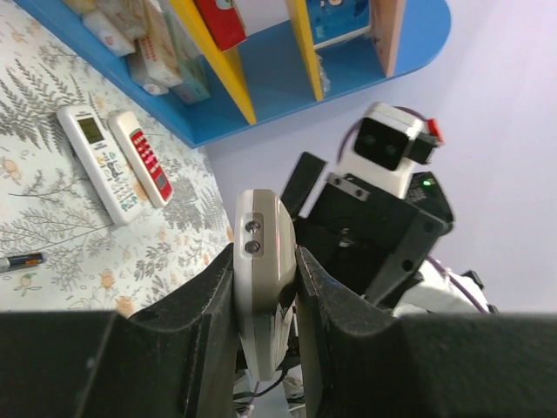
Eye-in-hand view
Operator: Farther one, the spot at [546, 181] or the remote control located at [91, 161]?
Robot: the spot at [546, 181]
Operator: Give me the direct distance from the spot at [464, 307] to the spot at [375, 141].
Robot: 0.335m
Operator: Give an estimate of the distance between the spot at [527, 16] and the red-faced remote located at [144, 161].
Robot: 0.810m
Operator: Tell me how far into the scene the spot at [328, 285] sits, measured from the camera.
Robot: 0.097m
